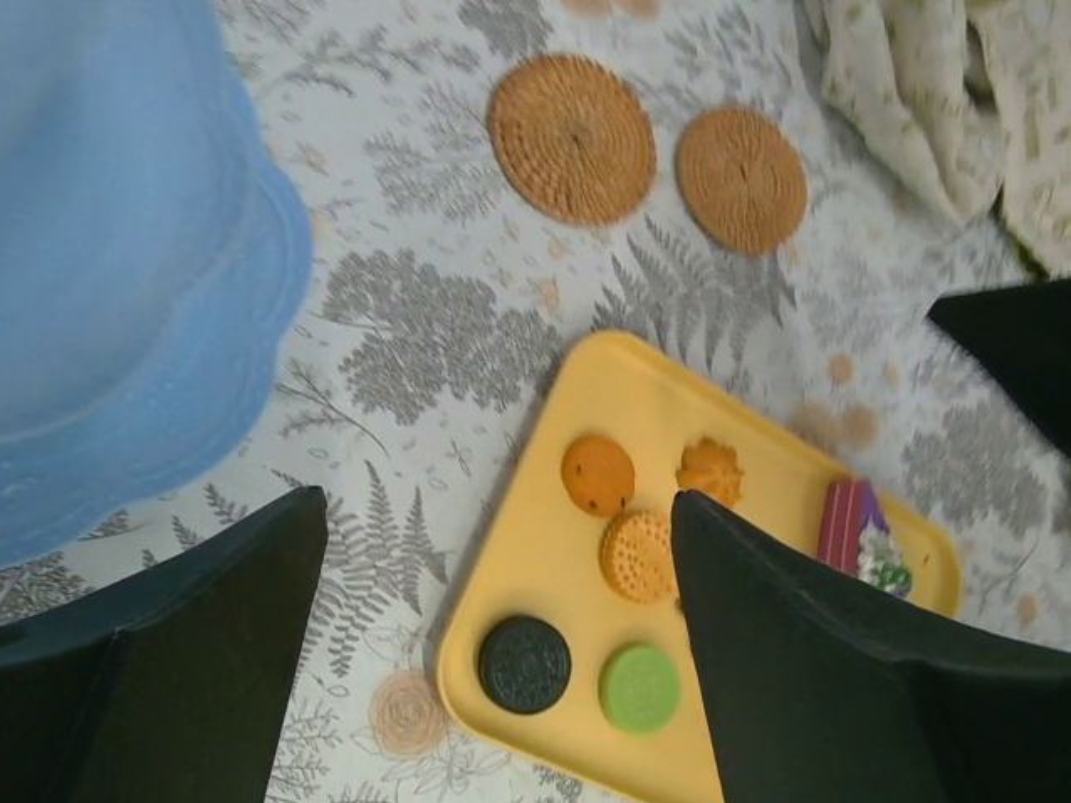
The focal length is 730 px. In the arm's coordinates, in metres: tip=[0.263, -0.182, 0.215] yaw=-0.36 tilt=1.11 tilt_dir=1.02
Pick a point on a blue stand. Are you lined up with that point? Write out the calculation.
Blue stand: at (14, 286)
Going straight down, the gripper lands at: (344, 532)
Offset right in the image ≈ -0.118 m
Offset up in the image ≈ 0.068 m
Image right, in the arm's axes = (cos(yaw), sin(yaw)) = (cos(-0.36), sin(-0.36)) = (0.936, -0.352)
Image up, in the arm's axes = (-sin(yaw), cos(yaw)) = (0.352, 0.936)
Move = offset right * image right + offset up * image up = -0.118 * (0.936, -0.352) + 0.068 * (0.352, 0.936) = (-0.087, 0.105) m
New position = tip + move = (0.263, -0.182) + (-0.087, 0.105) = (0.176, -0.077) m
Length of the move = sqrt((-0.087)^2 + 0.105^2) = 0.136 m
Lined up (within 0.02 m)? 0.136 >= 0.02, so no
